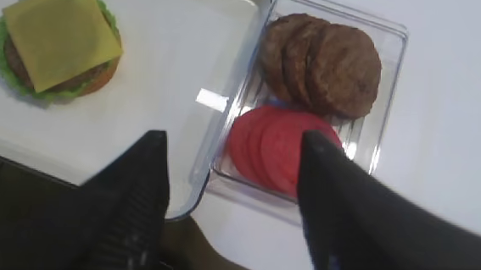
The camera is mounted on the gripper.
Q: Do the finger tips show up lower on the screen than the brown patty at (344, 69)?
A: yes
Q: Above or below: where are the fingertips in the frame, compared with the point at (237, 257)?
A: above
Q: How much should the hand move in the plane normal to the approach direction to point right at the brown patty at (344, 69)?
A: right 4.1 inches, down 2.8 inches
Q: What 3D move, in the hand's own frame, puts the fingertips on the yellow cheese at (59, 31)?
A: left 6.3 inches, down 1.4 inches, forward 10.5 inches
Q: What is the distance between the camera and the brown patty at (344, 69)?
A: 15.4 inches
